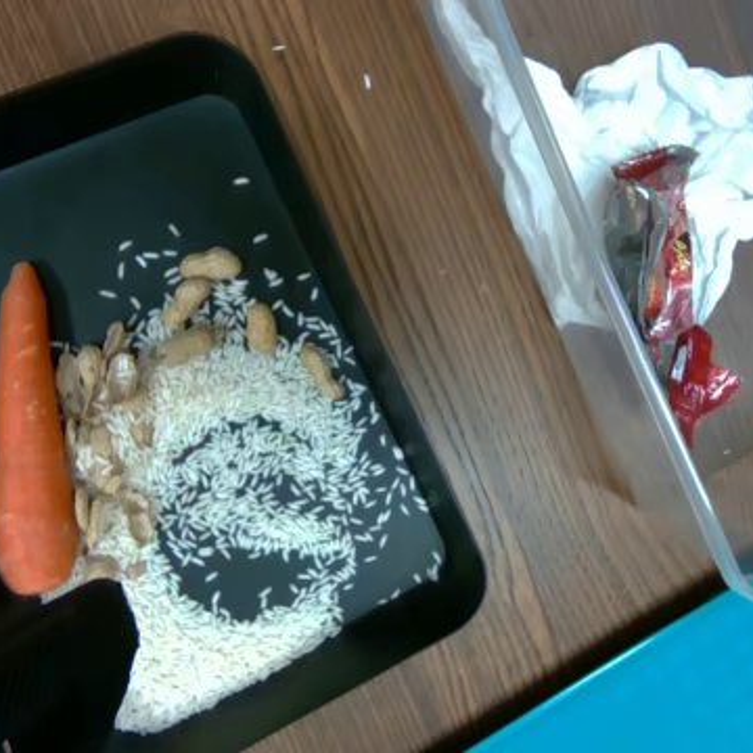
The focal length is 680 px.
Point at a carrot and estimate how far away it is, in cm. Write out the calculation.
Position in the image: (34, 534)
Endpoints: (7, 284), (40, 592)
Size in the image = √((40 - 7)² + (592 - 284)²) = 310 px
True size ≈ 12.6 cm
Distance = focal length · true size / size in the image = 680 · 12.6 / 310 = 27.6 cm
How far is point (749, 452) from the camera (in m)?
0.38
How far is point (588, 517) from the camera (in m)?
0.36
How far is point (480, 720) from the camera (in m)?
0.35
